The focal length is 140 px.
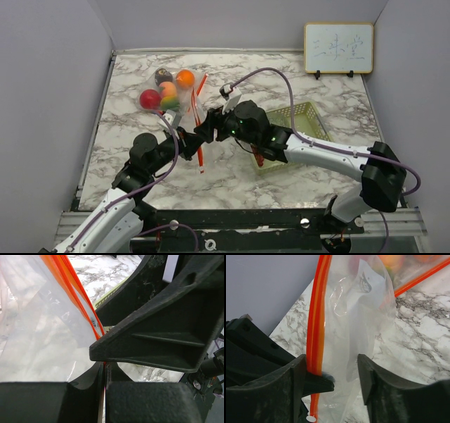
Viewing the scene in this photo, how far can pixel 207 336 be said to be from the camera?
8.7 cm

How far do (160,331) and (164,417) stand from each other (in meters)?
0.073

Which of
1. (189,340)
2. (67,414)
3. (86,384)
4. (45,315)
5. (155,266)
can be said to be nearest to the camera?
(67,414)

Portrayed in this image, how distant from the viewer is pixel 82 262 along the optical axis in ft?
1.683

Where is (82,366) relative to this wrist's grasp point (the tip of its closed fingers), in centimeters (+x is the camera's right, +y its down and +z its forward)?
(-6.6, 4.2, 17.8)

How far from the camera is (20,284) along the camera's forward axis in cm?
36.1

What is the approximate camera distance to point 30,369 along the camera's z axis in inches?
10.94

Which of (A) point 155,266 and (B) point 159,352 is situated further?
(A) point 155,266

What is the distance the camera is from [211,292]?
81mm

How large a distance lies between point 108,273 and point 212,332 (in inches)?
21.45

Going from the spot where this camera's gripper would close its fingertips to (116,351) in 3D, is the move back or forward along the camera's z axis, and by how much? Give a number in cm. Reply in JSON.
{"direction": "back", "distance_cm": 5.0}

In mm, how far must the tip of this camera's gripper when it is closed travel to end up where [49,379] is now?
194

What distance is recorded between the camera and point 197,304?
8.6cm

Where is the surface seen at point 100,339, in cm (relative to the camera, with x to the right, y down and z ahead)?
(-0.9, -0.1, 9.9)

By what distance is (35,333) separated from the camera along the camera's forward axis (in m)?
0.316

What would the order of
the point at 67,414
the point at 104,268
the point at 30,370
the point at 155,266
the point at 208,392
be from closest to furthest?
the point at 67,414, the point at 155,266, the point at 30,370, the point at 208,392, the point at 104,268

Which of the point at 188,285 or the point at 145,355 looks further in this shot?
the point at 145,355

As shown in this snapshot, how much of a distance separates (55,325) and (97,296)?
0.602ft

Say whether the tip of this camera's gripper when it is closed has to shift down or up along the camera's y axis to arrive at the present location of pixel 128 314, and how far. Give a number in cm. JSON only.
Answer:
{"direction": "up", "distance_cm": 4.9}

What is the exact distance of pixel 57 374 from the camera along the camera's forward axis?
29.5 centimetres

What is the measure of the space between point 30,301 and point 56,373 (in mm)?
201

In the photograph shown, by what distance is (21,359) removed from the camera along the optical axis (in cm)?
28.0

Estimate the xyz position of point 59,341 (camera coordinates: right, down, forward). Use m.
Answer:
(-0.131, 0.001, 0.331)

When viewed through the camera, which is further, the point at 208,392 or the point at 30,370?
the point at 208,392

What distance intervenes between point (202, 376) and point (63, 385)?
556 millimetres

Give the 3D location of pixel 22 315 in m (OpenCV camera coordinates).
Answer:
(-0.215, -0.060, 0.324)
